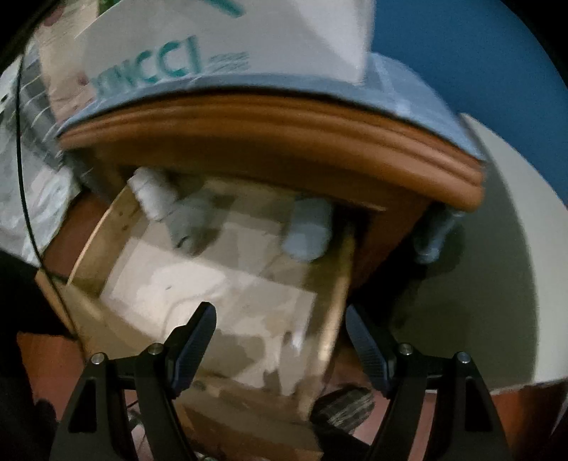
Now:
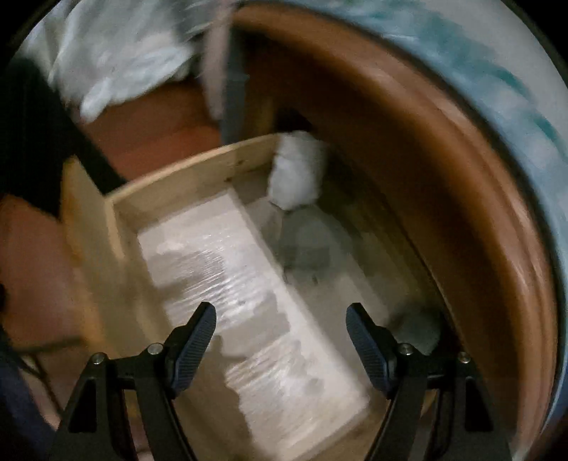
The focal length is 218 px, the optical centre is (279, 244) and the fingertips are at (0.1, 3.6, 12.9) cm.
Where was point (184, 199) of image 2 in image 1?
[109, 257]
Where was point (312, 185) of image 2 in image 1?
[163, 192]
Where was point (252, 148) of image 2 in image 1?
[121, 200]
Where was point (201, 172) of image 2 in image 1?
[105, 233]
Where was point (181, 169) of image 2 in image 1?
[93, 238]
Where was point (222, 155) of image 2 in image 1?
[108, 216]
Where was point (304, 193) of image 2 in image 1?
[163, 200]
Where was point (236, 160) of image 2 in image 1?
[118, 213]
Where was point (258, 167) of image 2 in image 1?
[134, 209]
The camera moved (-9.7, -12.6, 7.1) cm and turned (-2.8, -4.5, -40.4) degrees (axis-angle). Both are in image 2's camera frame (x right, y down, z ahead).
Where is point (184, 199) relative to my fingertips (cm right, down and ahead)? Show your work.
Same point in image 1: (109, 257)
Lens distortion: too large to triangulate
Depth by eye ≈ 23.1 cm
Right of the camera ≈ -11.1 cm
Down from the camera ≈ -5.2 cm
From the fingertips = (right, down, depth) - fingertips = (-11.1, -5.2, 23.1) - (0.1, 3.6, 12.9) = (-11.2, -8.8, 10.2) cm
Between the fingers? no
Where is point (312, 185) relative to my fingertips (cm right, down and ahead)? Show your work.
Same point in image 1: (163, 192)
Lens distortion: too large to triangulate
Depth by eye ≈ 24.5 cm
Right of the camera ≈ 3.8 cm
Down from the camera ≈ -6.8 cm
From the fingertips = (right, down, depth) - fingertips = (3.8, -6.8, 24.5) - (0.1, 3.6, 12.9) = (3.7, -10.4, 11.6) cm
Between the fingers? no
